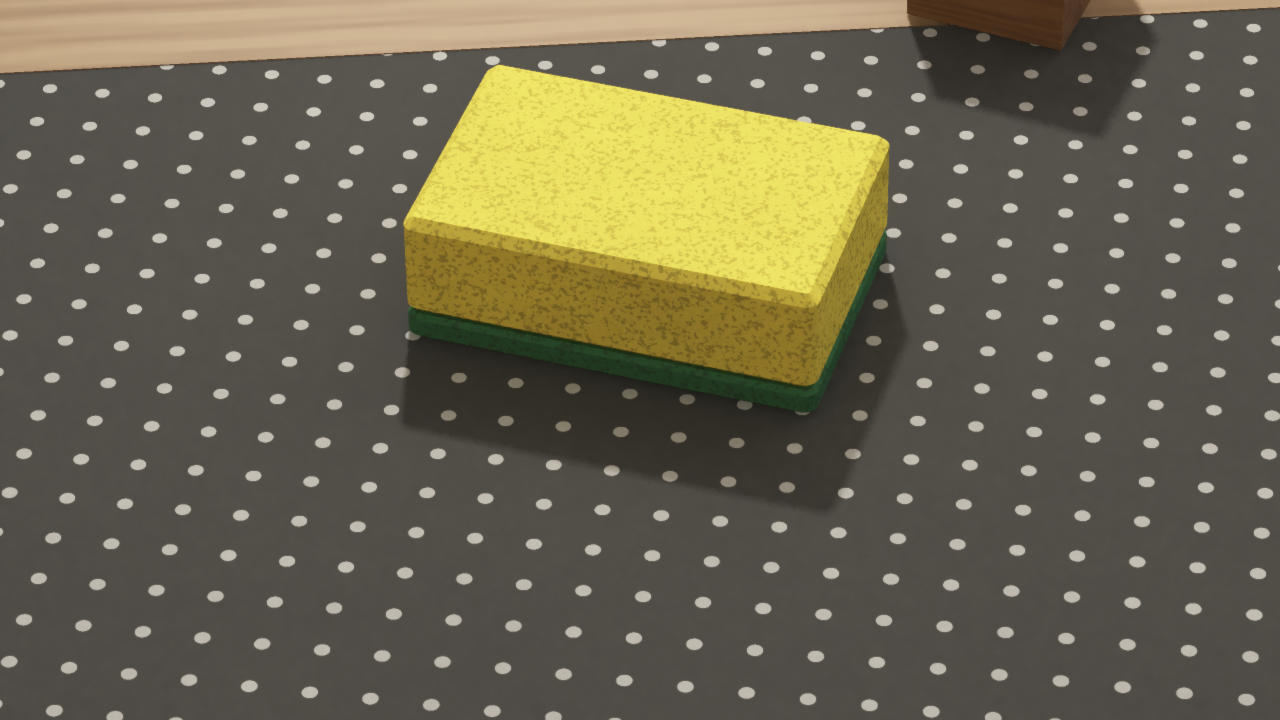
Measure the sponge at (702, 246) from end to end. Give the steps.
Physical size ~ 9.3 cm
Endpoints: (421, 190), (872, 280)
Apparent size = sqrt((872 - 421)**2 + (280 - 190)**2) = 460 px
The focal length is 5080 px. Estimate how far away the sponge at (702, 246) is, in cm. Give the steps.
Distance from the camera = focal length * physical size / apparent size = 5080 * 9.3 / 460 = 102.7 cm
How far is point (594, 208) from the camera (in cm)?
100.2
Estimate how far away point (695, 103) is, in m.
1.03
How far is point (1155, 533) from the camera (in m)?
0.97
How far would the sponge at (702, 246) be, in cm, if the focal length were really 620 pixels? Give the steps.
Distance from the camera = focal length * physical size / apparent size = 620 * 9.3 / 460 = 12.5 cm
